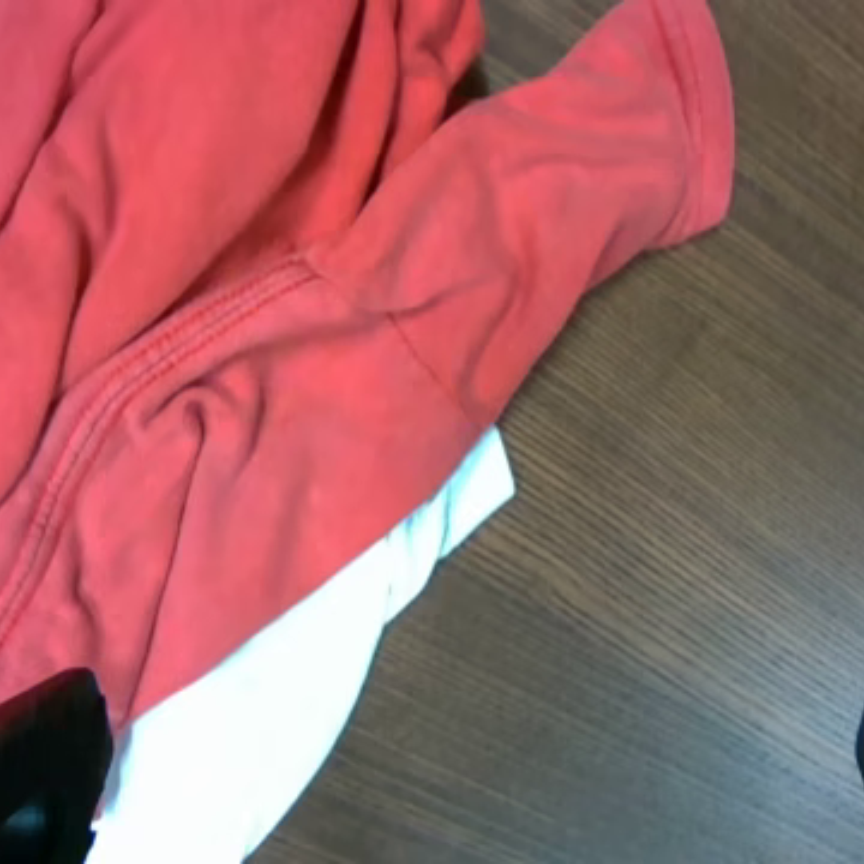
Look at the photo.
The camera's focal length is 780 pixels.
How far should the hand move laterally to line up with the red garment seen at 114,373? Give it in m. left: 0.088 m
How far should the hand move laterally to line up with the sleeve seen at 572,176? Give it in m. right: 0.022 m
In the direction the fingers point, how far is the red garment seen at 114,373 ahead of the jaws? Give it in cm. 9.9 cm
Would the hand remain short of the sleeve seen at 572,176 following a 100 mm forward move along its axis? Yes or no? yes
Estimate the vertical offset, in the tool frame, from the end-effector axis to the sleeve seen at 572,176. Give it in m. up: 0.043 m
